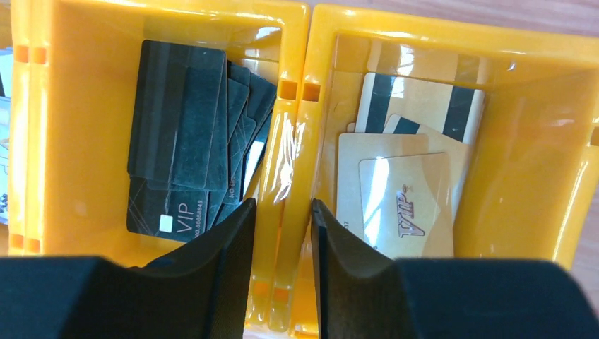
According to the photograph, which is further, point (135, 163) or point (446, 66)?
point (135, 163)

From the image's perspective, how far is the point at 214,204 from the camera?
18.9 centimetres

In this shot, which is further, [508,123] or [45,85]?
[508,123]

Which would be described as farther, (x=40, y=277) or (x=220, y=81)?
(x=220, y=81)

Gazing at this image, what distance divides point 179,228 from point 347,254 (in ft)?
0.471

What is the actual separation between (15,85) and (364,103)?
173 mm

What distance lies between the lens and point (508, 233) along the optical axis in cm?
15.7

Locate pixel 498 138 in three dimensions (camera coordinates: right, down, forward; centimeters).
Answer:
(11.4, -1.7, 17.1)

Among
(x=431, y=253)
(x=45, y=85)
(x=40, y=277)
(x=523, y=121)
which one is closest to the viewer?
(x=40, y=277)

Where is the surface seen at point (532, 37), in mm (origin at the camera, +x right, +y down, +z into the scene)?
(95, -53, 122)

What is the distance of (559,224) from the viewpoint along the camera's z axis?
0.432 ft

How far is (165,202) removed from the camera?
0.627 feet

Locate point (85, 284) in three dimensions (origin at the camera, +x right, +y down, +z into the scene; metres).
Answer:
(-0.025, 0.014, 0.035)

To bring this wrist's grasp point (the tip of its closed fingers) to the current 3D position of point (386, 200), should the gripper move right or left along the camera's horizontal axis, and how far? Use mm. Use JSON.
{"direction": "right", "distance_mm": 61}

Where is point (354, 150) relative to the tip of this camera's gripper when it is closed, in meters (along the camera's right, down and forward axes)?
(0.041, -0.030, 0.035)

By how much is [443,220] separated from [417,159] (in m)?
0.041

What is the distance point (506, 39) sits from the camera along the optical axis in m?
0.123

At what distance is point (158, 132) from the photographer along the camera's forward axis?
18.4 centimetres

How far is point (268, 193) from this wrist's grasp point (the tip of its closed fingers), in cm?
1.8

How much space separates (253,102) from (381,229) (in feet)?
0.361

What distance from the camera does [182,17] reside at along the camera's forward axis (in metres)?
0.134

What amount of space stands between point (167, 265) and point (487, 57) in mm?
144

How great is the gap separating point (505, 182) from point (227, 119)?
0.159 m

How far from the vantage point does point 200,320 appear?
6.5 centimetres

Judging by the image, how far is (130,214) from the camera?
195 mm

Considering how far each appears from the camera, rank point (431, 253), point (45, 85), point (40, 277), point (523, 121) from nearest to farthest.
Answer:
point (40, 277) → point (45, 85) → point (523, 121) → point (431, 253)

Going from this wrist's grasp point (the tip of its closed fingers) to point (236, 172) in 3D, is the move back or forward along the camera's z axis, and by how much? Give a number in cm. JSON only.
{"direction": "forward", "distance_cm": 3.7}
